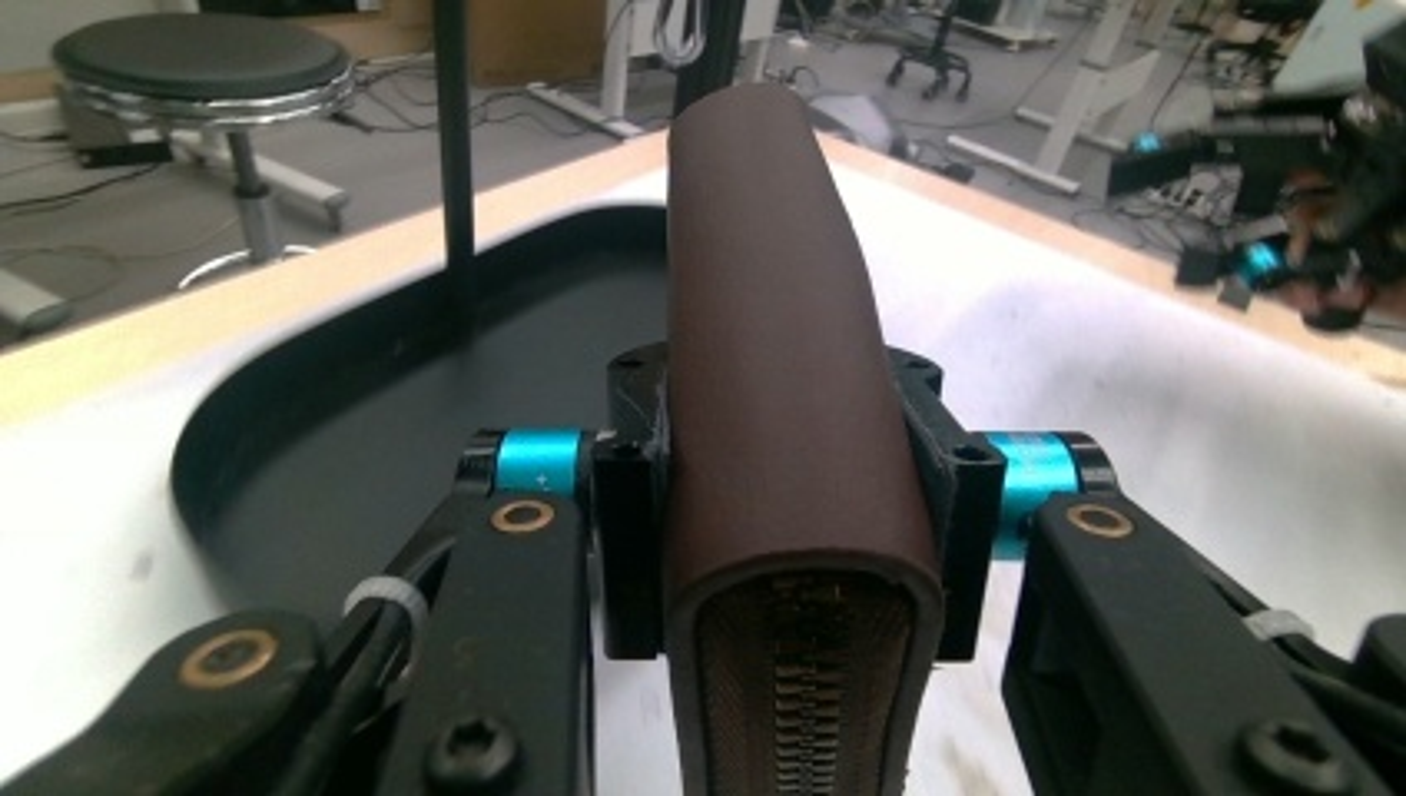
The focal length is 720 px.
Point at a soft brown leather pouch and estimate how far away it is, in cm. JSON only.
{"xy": [804, 588], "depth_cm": 7.5}
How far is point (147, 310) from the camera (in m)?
0.34
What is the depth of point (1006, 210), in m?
0.60
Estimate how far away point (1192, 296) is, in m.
0.50
